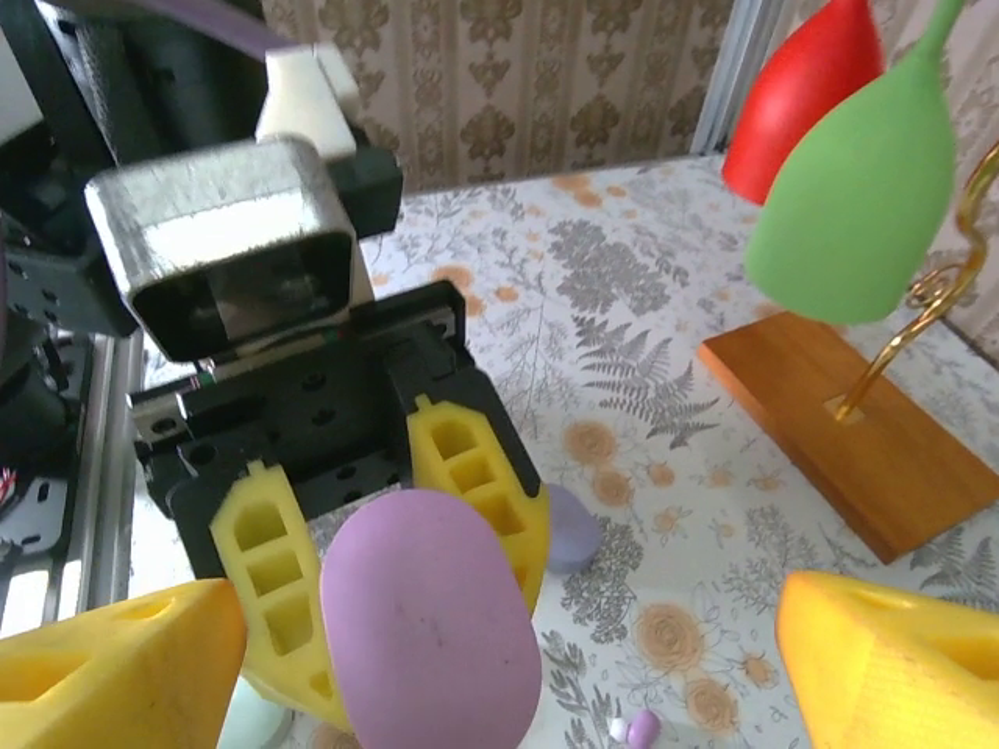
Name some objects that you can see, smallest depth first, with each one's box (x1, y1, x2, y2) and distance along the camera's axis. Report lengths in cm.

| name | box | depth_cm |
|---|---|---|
| red silicone cup | [723, 0, 885, 204] | 32.8 |
| purple round object | [546, 484, 603, 574] | 38.5 |
| wooden stand | [699, 312, 999, 563] | 43.6 |

